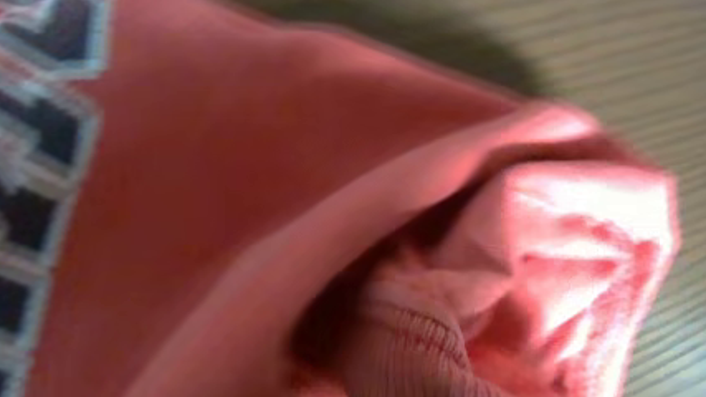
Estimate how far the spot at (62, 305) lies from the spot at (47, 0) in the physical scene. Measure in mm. It's about 58 mm.
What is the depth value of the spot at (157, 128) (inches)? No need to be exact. Depth: 5 in.
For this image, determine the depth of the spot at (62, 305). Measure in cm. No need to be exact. Maybe 11 cm.
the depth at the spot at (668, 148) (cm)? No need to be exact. Estimated at 17 cm.
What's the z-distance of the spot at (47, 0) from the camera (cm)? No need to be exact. The spot at (47, 0) sits about 11 cm away.
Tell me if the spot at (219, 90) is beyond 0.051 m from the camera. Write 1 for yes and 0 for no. 1
